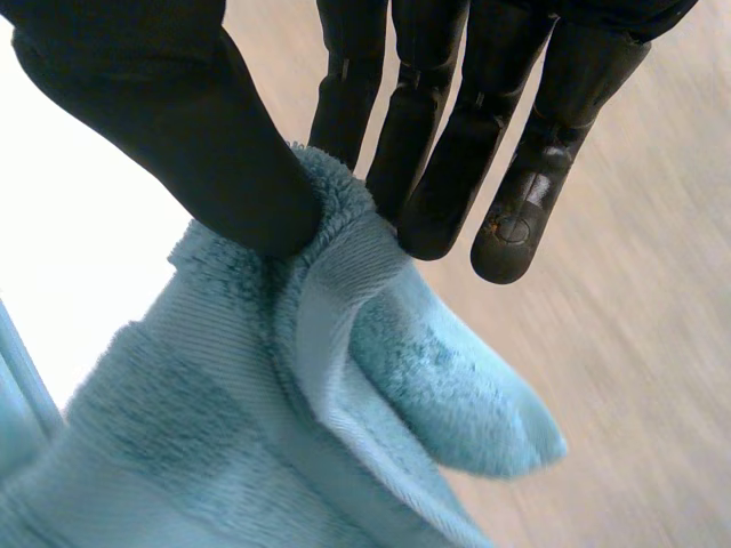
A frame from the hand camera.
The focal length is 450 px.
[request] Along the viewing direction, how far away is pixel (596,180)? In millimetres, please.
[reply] 500 mm.
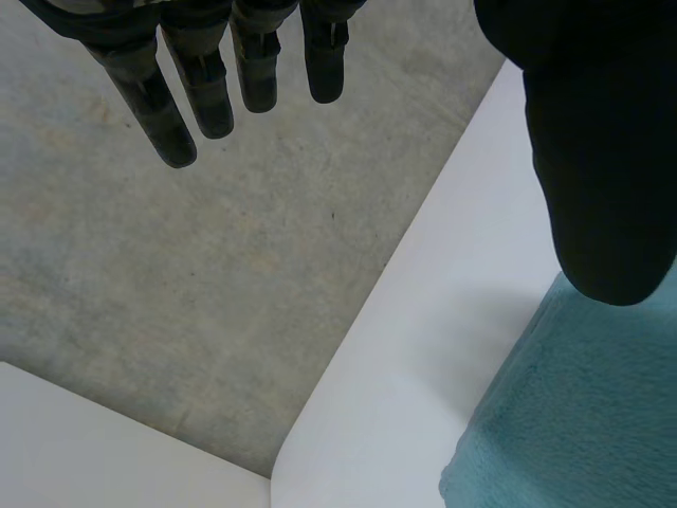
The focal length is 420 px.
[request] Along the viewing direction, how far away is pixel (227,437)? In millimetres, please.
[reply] 565 mm.
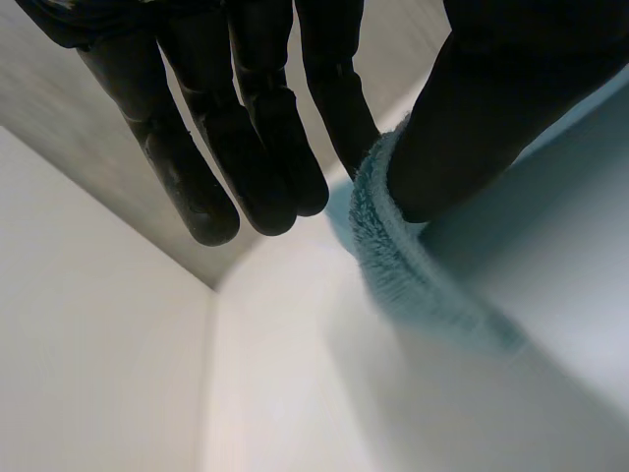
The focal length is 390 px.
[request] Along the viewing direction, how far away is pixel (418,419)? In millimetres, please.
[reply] 275 mm.
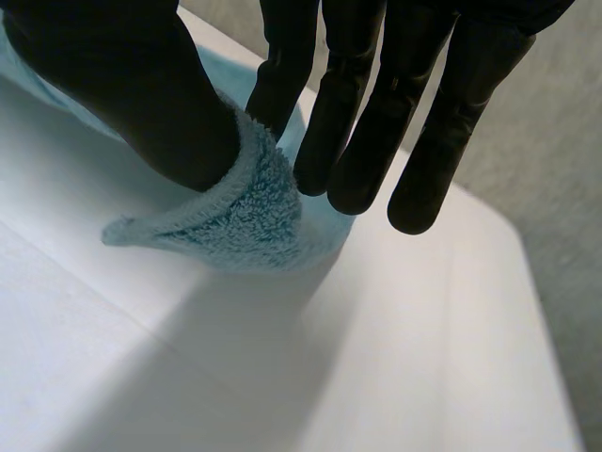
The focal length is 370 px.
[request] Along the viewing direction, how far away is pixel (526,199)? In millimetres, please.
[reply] 609 mm.
